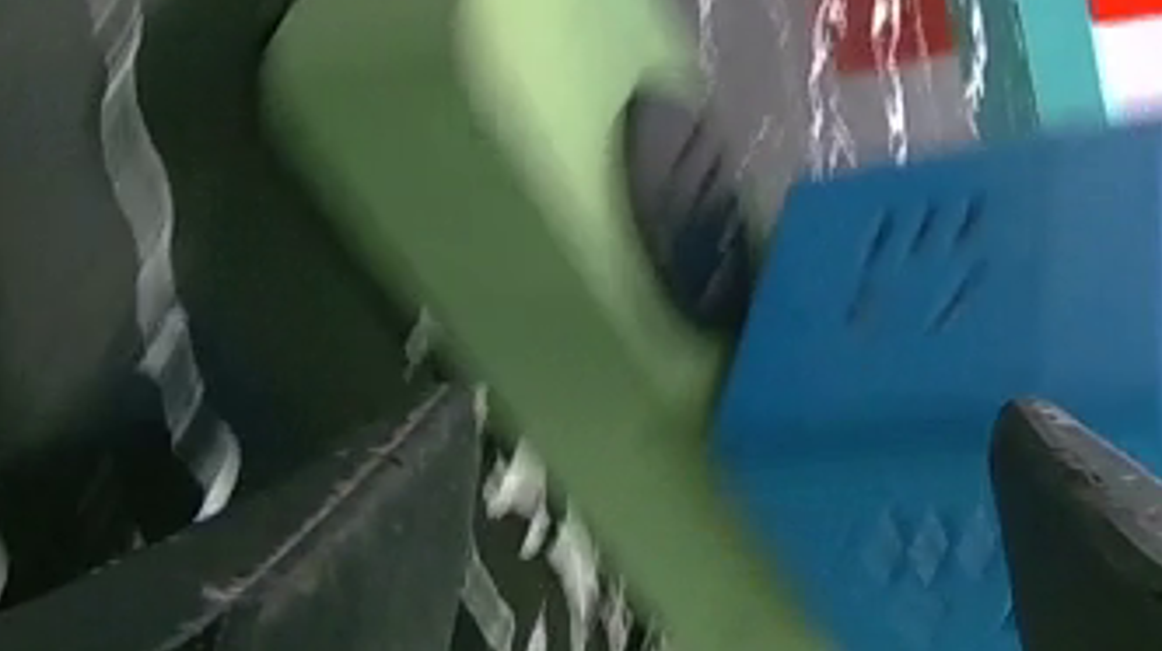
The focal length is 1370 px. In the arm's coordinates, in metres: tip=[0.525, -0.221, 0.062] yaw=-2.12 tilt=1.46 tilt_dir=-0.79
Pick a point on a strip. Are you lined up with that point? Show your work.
Strip: at (502, 117)
Spot straight below the gripper: (377, 488)
Offset right in the picture ≈ -0.023 m (as if seen from straight overhead; perspective puts the point's pixel right of the landing spot)
Offset up in the picture ≈ 0.033 m
Picture right, in the arm's axes = (cos(yaw), sin(yaw)) = (cos(-2.12), sin(-2.12)) = (-0.522, -0.853)
Picture up, in the arm's axes = (-sin(yaw), cos(yaw)) = (0.853, -0.522)
Move = offset right * picture right + offset up * picture up = -0.023 * (-0.522, -0.853) + 0.033 * (0.853, -0.522) = (0.040, 0.002) m
Target = tip + move = (0.525, -0.221) + (0.040, 0.002) = (0.565, -0.219) m
Distance to move = sqrt(0.040^2 + 0.002^2) = 0.040 m
Lined up (within 0.02 m)? 0.040 >= 0.02, so no
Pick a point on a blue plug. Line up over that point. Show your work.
Blue plug: at (974, 393)
Spot straight below the gripper: (377, 488)
Offset right in the picture ≈ 0.023 m
Offset up in the picture ≈ 0.010 m
Picture right, in the arm's axes = (cos(yaw), sin(yaw)) = (cos(-2.12), sin(-2.12)) = (-0.522, -0.853)
Picture up, in the arm's axes = (-sin(yaw), cos(yaw)) = (0.853, -0.522)
Move = offset right * picture right + offset up * picture up = 0.023 * (-0.522, -0.853) + 0.010 * (0.853, -0.522) = (-0.003, -0.025) m
Target = tip + move = (0.525, -0.221) + (-0.003, -0.025) = (0.522, -0.246) m
Distance to move = sqrt((-0.003)^2 + (-0.025)^2) = 0.025 m
Lined up before moving (within 0.02 m)? 0.025 >= 0.02, so no
